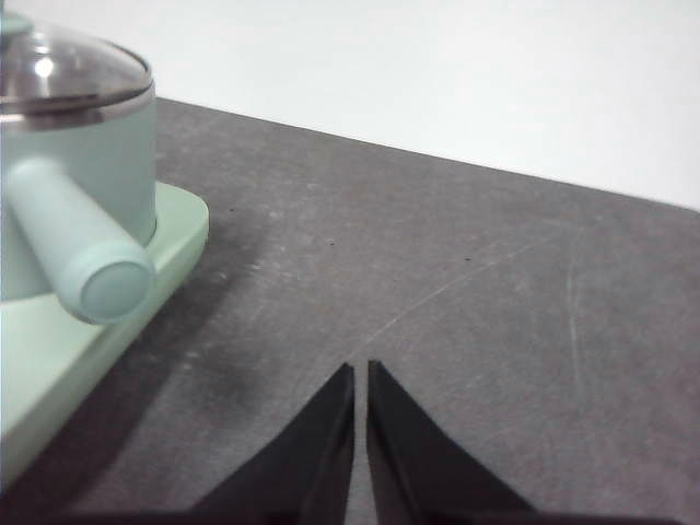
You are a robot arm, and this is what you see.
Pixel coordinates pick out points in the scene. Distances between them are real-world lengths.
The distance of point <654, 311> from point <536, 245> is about 122 millimetres.
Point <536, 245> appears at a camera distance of 507 millimetres.
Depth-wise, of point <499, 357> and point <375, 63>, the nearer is point <499, 357>.
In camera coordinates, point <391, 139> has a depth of 702 millimetres.
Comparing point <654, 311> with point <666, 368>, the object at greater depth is point <654, 311>.
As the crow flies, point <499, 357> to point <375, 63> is 459 millimetres.
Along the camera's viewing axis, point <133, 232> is 269 millimetres out.
